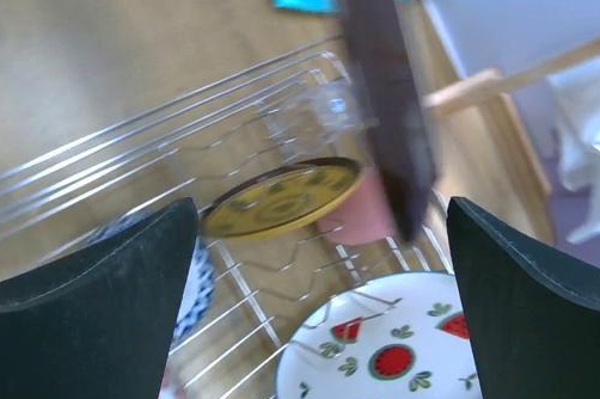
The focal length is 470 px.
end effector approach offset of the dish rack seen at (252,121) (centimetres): 26.9
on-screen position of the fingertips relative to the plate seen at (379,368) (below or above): above
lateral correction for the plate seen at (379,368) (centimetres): right: 4.0
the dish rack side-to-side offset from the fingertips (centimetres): left: 8.5
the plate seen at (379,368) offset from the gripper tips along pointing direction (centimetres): 2.8
